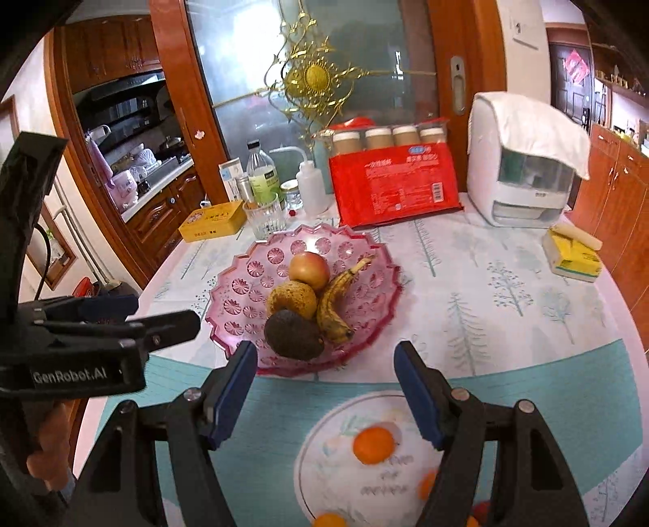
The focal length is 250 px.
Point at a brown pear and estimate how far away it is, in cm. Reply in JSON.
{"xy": [291, 300], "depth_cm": 32.7}
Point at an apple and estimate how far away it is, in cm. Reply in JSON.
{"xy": [309, 270], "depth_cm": 35.8}
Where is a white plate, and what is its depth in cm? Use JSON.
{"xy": [333, 470], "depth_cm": 21.7}
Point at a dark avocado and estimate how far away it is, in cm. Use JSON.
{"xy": [293, 335], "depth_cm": 27.4}
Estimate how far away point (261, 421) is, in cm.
27.1
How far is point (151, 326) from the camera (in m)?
0.10
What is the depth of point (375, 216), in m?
0.48
